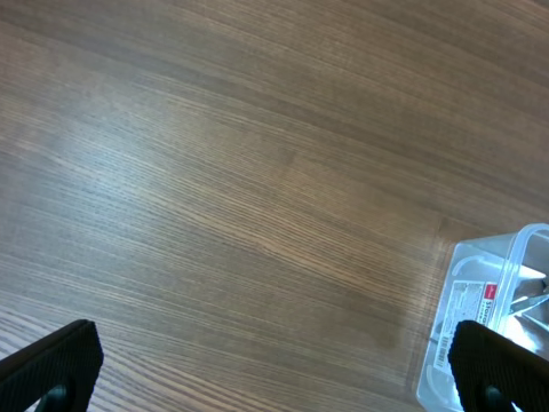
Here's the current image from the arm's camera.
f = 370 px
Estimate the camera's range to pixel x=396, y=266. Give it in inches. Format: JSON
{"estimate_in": 14.2}
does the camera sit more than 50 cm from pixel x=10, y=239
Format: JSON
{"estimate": false}
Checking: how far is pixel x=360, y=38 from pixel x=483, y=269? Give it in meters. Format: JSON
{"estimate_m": 0.257}
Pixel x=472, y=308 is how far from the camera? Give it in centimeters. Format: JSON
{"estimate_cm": 29.7}
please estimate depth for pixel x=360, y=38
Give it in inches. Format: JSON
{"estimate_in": 15.2}
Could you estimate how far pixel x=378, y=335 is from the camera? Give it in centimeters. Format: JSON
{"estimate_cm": 34.8}
